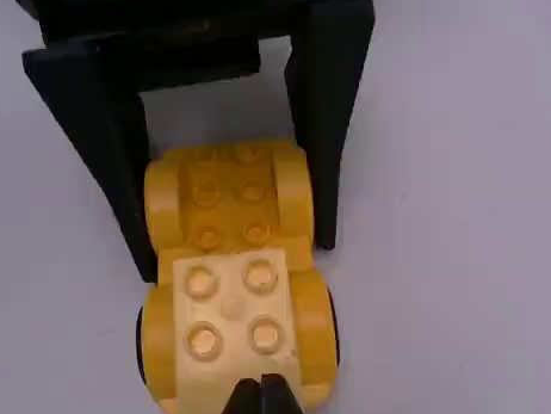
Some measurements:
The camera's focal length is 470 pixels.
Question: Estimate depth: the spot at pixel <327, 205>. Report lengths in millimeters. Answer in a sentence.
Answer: Looking through the camera, the spot at pixel <327, 205> is about 157mm away.

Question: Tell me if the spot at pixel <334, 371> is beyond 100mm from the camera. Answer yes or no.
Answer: Yes.

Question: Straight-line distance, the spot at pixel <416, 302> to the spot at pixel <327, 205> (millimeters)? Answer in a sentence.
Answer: Going straight from the spot at pixel <416, 302> to the spot at pixel <327, 205> covers 48mm.

